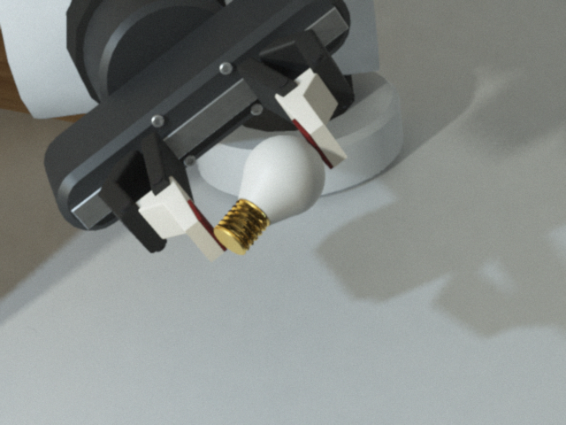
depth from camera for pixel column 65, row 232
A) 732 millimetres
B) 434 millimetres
A)
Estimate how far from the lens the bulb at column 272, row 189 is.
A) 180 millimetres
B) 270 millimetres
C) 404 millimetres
C)
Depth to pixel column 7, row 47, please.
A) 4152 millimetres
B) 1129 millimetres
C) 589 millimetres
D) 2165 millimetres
C)
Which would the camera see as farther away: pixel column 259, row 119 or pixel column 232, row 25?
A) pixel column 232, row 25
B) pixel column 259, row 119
B)
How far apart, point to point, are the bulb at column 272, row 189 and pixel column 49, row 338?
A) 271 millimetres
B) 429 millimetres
A)
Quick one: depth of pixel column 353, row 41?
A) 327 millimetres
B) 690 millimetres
B)
